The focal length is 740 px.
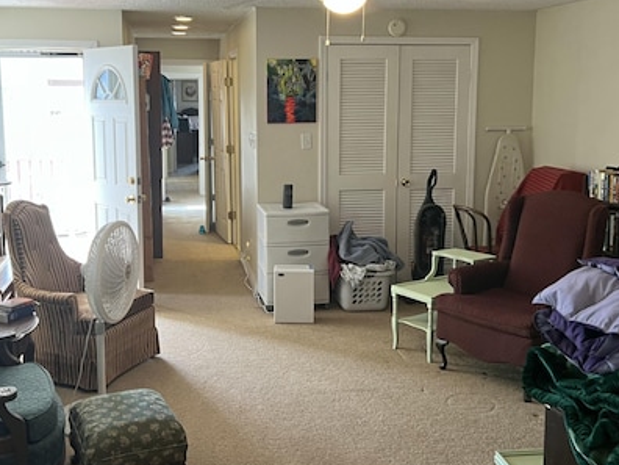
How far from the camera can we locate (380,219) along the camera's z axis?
6.08 m

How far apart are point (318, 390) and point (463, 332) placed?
2.96 ft

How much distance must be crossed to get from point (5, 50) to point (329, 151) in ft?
8.58

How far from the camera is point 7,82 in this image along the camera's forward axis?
703cm

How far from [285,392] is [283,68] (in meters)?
2.65

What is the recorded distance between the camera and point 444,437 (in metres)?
3.62

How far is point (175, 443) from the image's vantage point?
9.91 feet

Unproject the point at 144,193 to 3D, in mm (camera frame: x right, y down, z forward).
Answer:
(-1330, -315, 5934)

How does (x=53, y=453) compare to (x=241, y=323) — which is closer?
(x=53, y=453)

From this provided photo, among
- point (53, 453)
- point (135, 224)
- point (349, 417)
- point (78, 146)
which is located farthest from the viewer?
point (78, 146)

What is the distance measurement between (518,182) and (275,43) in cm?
230

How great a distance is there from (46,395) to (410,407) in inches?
73.4

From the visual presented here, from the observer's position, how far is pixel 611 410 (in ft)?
5.17

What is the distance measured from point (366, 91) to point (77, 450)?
3695mm

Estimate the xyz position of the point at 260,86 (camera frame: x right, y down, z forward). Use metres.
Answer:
(-0.38, -1.12, 5.69)

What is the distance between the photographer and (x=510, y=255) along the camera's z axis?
4.78 meters

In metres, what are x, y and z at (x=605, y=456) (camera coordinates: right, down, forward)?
(0.63, 0.47, 1.62)

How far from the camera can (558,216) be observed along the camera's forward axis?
4491 mm

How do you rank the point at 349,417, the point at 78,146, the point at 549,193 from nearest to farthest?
1. the point at 349,417
2. the point at 549,193
3. the point at 78,146

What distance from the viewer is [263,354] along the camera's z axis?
4.72m

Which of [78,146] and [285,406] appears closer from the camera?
[285,406]

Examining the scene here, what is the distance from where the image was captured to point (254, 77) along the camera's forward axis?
5.78 m

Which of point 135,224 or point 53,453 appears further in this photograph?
point 135,224
